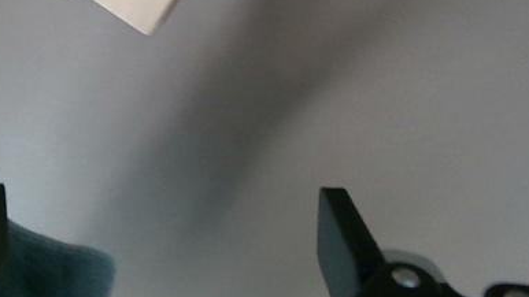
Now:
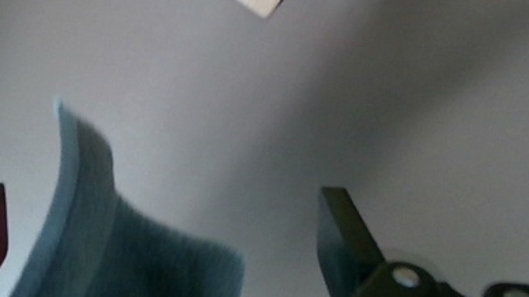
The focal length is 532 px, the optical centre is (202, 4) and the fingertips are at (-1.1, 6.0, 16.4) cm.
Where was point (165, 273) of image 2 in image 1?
[41, 278]
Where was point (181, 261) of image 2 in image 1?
[56, 266]
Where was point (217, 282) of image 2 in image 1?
[87, 282]
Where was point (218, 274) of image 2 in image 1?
[89, 275]
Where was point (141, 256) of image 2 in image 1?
[20, 265]
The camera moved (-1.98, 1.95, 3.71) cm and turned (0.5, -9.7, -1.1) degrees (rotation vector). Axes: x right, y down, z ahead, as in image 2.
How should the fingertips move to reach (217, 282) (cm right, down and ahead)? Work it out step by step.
Same point in image 1: (87, 282)
Lens distortion: small
With the camera's turn undone = (87, 282) rotated by (-0.5, 9.7, 1.1) degrees = (173, 280)
Disparity in x = 173 - 217 = -44 px
Pixels from centre = 173 - 202 = -29 px
Depth = (focal length × move right - pixels from centre × move ahead) / disparity = (532 × (-1.98) - (-29) × 3.71) / (-44) = (-1053.36 - (-107.59)) / (-44) = -945.77 / (-44) = 21.5 cm
Right of the camera = (x - centre x) × depth / focal length = (217 - 202) × 21.5 / 532 = 0.6 cm
Down from the camera = (y - centre y) × depth / focal length = (282 - 4) × 21.5 / 532 = 11.2 cm
Offset = (right, down, depth) - fingertips = (0.6, 11.2, 21.5) - (-1.1, 6.0, 16.4) = (1.7, 5.2, 5.1) cm
If I closed now, would that point be between the fingertips? no
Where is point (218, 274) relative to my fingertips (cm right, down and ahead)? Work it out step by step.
Same point in image 1: (89, 275)
Lens distortion: small
With the camera's turn undone = (89, 275) rotated by (-0.5, 9.7, 1.1) degrees = (175, 274)
Disparity in x = 175 - 218 = -43 px
Pixels from centre = 175 - 202 = -27 px
Depth = (focal length × move right - pixels from centre × move ahead) / disparity = (532 × (-1.98) - (-27) × 3.71) / (-43) = (-1053.36 - (-100.17)) / (-43) = -953.19 / (-43) = 22.2 cm
Right of the camera = (x - centre x) × depth / focal length = (218 - 202) × 22.2 / 532 = 0.7 cm
Down from the camera = (y - centre y) × depth / focal length = (274 - 4) × 22.2 / 532 = 11.3 cm
Offset = (right, down, depth) - fingertips = (0.7, 11.3, 22.2) - (-1.1, 6.0, 16.4) = (1.8, 5.3, 5.8) cm
If I closed now, would that point be between the fingertips? no
